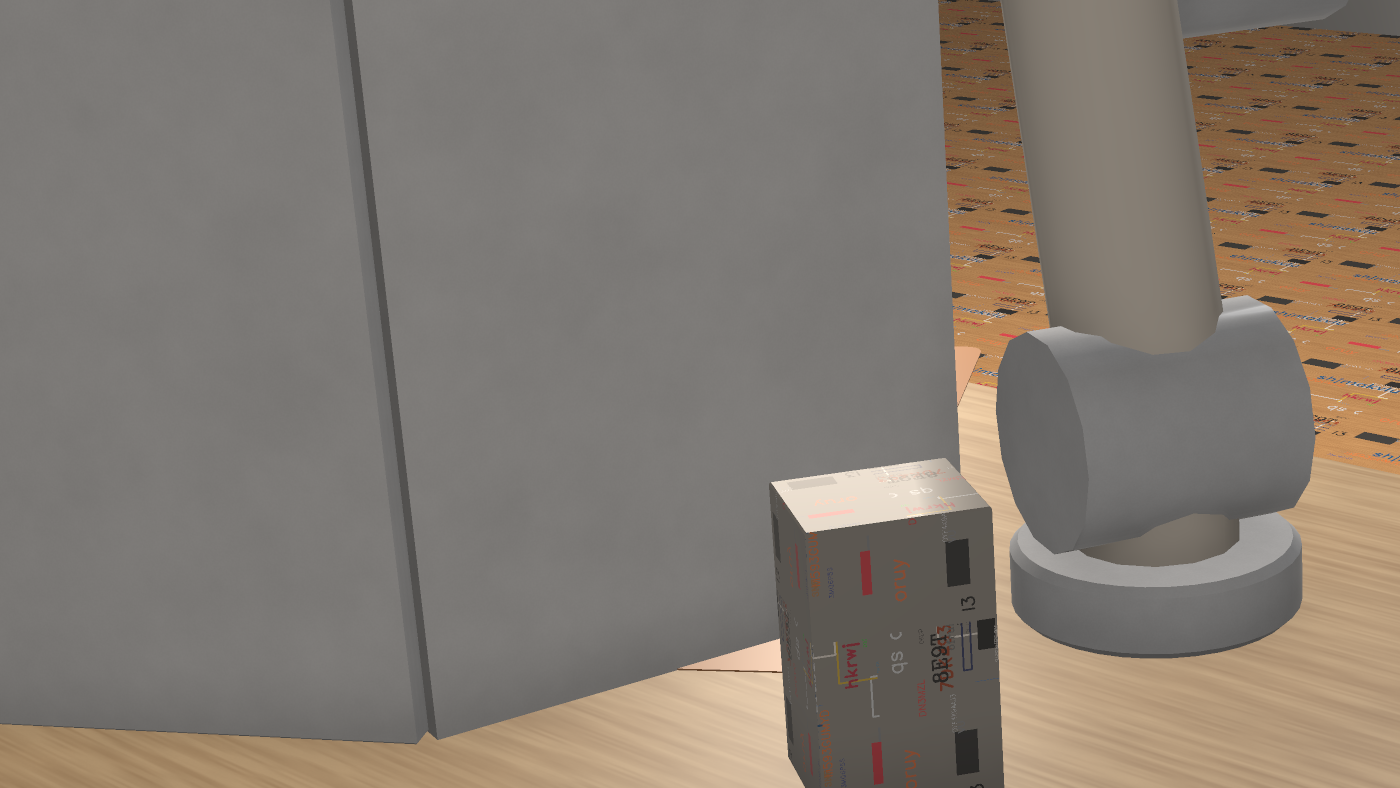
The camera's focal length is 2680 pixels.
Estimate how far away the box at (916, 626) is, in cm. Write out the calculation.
True size ~ 9.2 cm
Opposite edges: (780, 636), (996, 621)
Size in the image = sqrt((996 - 780)**2 + (636 - 621)**2) = 217 px
Distance from the camera = focal length * true size / size in the image = 2680 * 9.2 / 217 = 113.6 cm
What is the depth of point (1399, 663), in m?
1.191
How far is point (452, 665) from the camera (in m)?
1.185
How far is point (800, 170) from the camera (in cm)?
121.1
